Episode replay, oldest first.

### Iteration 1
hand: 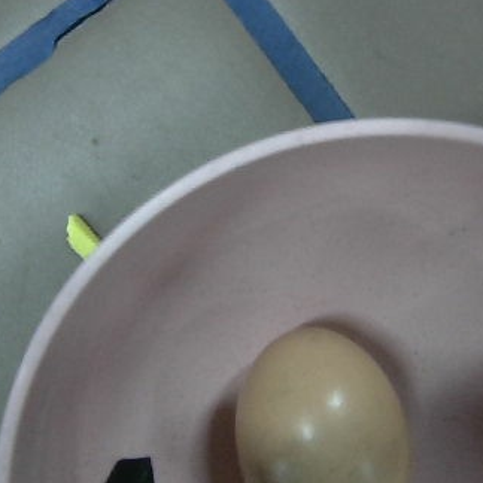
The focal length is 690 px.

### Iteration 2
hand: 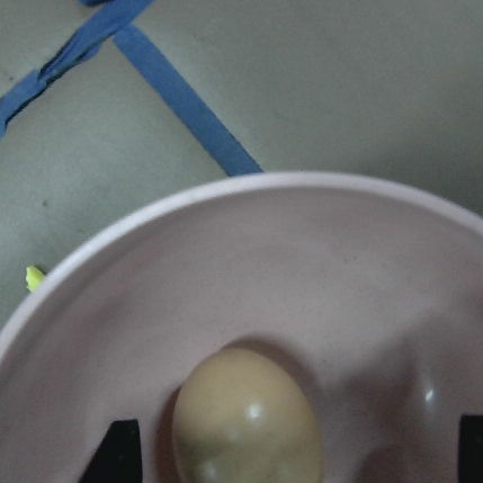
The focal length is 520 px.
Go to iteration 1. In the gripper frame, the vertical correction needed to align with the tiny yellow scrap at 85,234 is 2.0 in up.
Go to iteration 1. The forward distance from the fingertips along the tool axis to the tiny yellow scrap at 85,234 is 1.5 in.
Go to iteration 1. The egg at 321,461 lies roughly 0.4 in from the fingertips.
